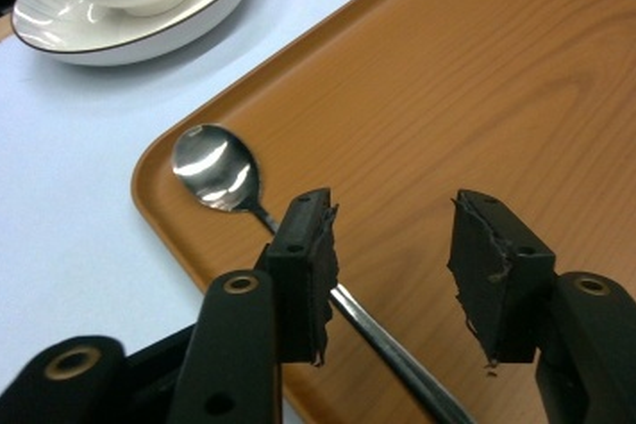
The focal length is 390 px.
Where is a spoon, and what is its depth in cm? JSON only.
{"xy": [217, 169], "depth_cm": 19.3}
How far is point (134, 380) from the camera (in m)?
0.06
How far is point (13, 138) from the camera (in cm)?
25.2
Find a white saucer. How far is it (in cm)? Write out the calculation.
Position in the image: (84, 34)
Endpoints: (15, 30), (206, 30)
Size in the image = 206 - 15 = 191 px
Real size: about 13.3 cm
Distance from the camera = focal length * real size / size in the image = 390 * 13.3 / 191 = 27.2 cm
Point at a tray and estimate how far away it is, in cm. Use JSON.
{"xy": [551, 102], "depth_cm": 20.0}
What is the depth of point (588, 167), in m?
0.18
